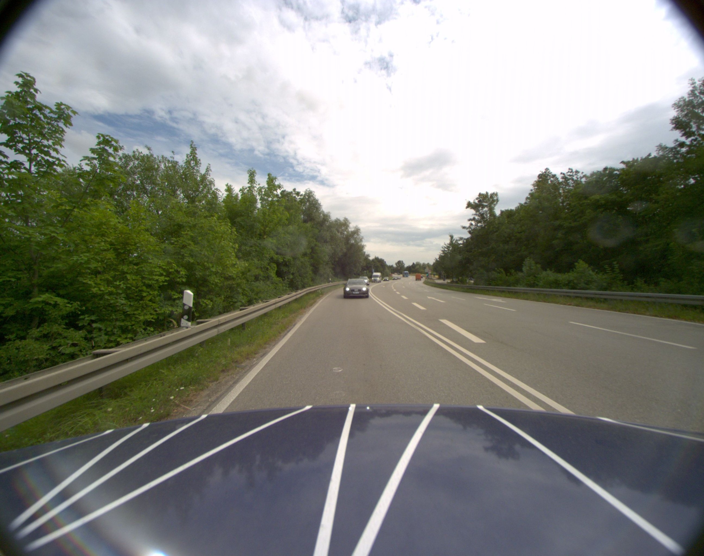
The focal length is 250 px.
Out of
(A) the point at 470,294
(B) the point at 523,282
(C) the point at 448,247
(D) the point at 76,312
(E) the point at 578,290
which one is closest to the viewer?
(D) the point at 76,312

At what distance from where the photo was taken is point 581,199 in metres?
20.4

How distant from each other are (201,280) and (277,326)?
2588mm

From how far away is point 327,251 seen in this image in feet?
114

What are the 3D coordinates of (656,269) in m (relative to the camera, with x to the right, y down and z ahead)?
(23.69, -0.91, 19.31)

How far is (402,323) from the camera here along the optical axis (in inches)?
341

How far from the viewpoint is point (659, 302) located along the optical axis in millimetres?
9104

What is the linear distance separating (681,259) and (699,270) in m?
0.82

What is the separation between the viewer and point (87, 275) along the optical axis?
406 centimetres

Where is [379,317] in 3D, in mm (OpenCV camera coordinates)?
(1054, 1491, 10024)

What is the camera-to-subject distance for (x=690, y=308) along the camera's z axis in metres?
9.39

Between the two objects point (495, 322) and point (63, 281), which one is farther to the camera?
point (495, 322)

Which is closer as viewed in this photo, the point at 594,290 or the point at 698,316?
the point at 698,316

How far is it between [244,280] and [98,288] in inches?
288

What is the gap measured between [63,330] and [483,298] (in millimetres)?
20290

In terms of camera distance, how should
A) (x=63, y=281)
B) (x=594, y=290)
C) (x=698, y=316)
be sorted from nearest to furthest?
(x=63, y=281)
(x=698, y=316)
(x=594, y=290)

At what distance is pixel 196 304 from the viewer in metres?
7.53

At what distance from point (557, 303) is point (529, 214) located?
45.0ft

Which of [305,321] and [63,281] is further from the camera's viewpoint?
[305,321]

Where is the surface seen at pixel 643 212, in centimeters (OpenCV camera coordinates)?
(1924, -456, 1641)

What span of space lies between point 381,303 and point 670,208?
18.3 metres

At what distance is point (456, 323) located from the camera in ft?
28.0

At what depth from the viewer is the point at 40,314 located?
13.3ft
